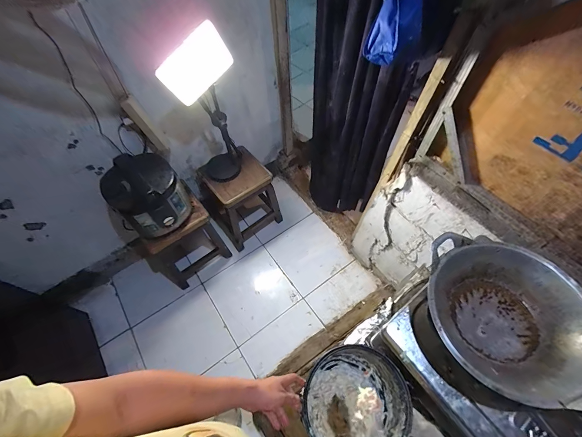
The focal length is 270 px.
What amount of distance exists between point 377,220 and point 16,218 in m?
1.543

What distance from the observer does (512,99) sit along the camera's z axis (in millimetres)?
677

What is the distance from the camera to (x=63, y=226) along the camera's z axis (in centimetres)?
126.5

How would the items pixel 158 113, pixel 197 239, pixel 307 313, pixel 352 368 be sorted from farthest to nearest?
pixel 197 239, pixel 307 313, pixel 158 113, pixel 352 368

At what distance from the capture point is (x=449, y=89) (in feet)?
2.480

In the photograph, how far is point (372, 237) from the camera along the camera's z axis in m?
1.383

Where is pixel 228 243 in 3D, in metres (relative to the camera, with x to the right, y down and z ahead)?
(-0.370, 0.152, 1.634)

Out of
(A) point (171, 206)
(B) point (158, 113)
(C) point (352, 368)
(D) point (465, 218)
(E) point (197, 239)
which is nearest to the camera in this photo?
(C) point (352, 368)

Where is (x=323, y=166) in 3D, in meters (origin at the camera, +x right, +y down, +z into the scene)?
(0.205, -0.326, 1.717)

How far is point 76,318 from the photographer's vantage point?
1.462 metres

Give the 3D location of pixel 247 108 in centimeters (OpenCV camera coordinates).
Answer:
(-22.8, -58.6, 145.7)

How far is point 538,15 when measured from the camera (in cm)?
55.6

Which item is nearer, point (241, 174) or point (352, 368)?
point (352, 368)

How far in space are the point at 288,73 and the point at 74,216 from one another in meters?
1.274

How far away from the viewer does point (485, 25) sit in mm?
619

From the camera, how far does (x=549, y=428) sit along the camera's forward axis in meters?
0.533

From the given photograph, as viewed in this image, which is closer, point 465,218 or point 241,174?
point 465,218

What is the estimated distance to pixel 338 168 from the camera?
153.8cm

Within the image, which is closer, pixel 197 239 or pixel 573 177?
pixel 573 177

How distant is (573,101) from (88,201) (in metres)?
1.682

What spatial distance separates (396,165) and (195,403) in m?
0.936

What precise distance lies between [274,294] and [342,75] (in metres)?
1.133

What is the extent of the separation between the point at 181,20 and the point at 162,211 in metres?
0.812
